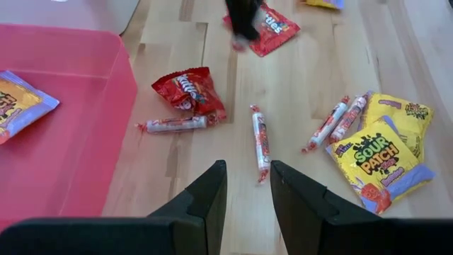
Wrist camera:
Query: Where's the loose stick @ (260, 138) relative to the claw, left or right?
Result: My answer: right.
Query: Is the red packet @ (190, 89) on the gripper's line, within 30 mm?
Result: No
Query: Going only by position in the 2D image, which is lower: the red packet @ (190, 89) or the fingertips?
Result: In the 2D image, the fingertips appear lower than the red packet @ (190, 89).
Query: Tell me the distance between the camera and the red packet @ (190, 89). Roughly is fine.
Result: It's 249 mm away.
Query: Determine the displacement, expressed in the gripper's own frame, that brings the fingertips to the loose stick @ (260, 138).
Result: Move 23 mm to the right, 35 mm down and 126 mm forward.
